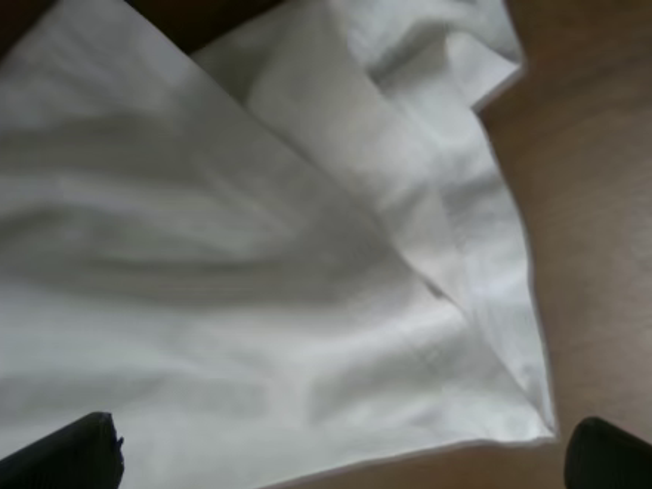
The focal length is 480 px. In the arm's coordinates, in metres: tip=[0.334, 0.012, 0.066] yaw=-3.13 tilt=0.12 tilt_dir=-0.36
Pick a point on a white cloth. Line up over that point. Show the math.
White cloth: at (218, 266)
Spot straight below the gripper: (368, 288)
Gap right in the image ~ -0.051 m
Gap up in the image ~ 0.006 m
Image right, in the arm's axes = (cos(yaw), sin(yaw)) = (cos(-3.13), sin(-3.13)) = (-1.000, -0.012)
Image up, in the arm's axes = (-sin(yaw), cos(yaw)) = (0.012, -1.000)
Move = gap right * image right + gap up * image up = -0.051 * (-1.000, -0.012) + 0.006 * (0.012, -1.000) = (0.051, -0.005) m
Target = tip + move = (0.334, 0.012) + (0.051, -0.005) = (0.385, 0.007) m
Length of the move = sqrt(0.051**2 + (-0.005)**2) = 0.051 m
Lined up to begin with (within 0.02 m)? 0.051 >= 0.02, so no
